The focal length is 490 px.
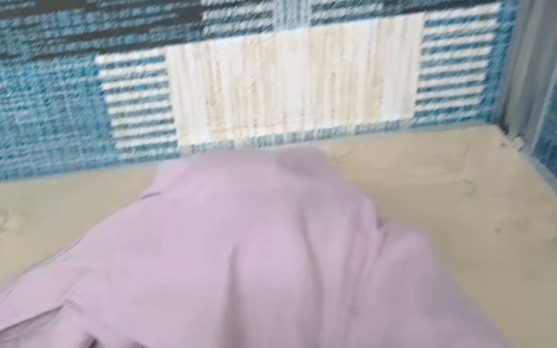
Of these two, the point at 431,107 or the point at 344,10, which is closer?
the point at 344,10

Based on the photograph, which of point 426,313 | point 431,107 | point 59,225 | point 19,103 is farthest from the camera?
point 431,107

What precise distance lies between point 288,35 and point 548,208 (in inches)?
10.21

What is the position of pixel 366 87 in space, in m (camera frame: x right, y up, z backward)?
(0.088, 0.087, -0.528)

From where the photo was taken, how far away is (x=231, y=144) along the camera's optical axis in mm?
541

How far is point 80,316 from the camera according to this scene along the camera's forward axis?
0.851ft

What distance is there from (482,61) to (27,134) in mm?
481

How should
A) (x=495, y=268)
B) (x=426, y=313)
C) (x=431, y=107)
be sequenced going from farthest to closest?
(x=431, y=107) → (x=495, y=268) → (x=426, y=313)

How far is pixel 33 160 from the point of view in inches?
19.95

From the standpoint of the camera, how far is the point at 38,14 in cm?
42.3

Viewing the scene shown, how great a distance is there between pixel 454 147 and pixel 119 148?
34.1cm

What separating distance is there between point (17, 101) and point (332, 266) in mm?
375

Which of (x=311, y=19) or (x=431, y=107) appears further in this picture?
(x=431, y=107)

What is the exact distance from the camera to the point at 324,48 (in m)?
0.50

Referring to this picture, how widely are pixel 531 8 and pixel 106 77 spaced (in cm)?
40.7

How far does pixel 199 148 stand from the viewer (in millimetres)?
537

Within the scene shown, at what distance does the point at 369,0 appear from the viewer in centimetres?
47.6

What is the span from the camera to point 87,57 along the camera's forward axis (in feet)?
1.49

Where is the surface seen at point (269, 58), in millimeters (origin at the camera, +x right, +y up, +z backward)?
(-11, 111, -491)

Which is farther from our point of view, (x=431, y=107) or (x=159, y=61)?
(x=431, y=107)

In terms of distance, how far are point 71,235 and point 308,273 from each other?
254 mm

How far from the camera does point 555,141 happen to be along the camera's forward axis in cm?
53.8

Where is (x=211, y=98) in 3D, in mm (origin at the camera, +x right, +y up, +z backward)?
(-73, 76, -505)
